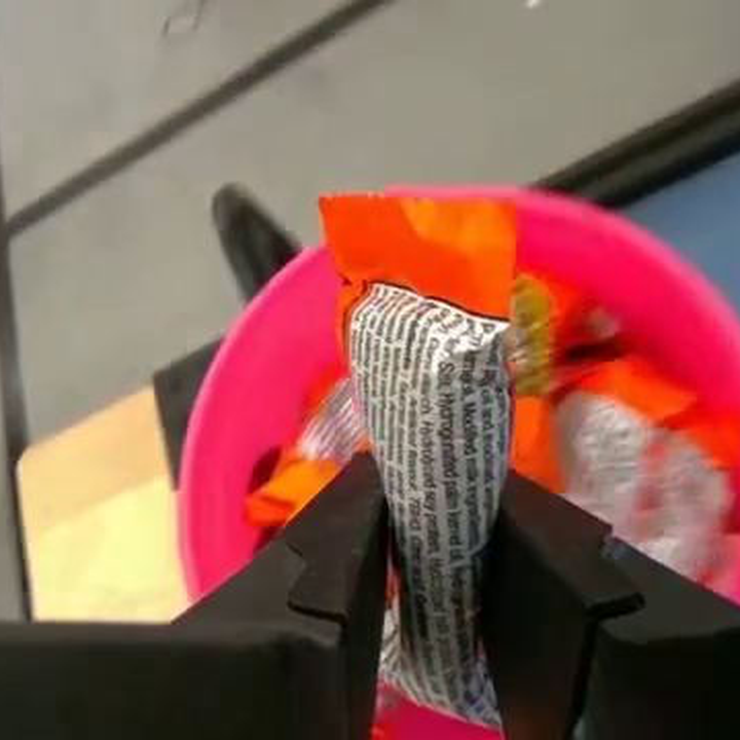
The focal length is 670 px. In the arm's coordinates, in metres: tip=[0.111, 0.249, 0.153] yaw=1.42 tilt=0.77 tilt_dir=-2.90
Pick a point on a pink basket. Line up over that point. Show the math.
Pink basket: pixel (582, 245)
Where the gripper would land: (418, 492)
Gap right in the picture ≈ 0.031 m
Gap up in the picture ≈ 0.066 m
Picture right, in the arm's axes = (cos(yaw), sin(yaw)) = (cos(1.42), sin(1.42)) = (0.150, 0.989)
Picture up, in the arm's axes = (-sin(yaw), cos(yaw)) = (-0.989, 0.150)
Move = gap right * picture right + gap up * picture up = 0.031 * (0.150, 0.989) + 0.066 * (-0.989, 0.150) = (-0.061, 0.041) m
Target = tip + move = (0.111, 0.249) + (-0.061, 0.041) = (0.050, 0.290) m
Distance to move = sqrt((-0.061)^2 + 0.041^2) = 0.073 m
Lined up already (within 0.02 m)? 0.073 >= 0.02, so no
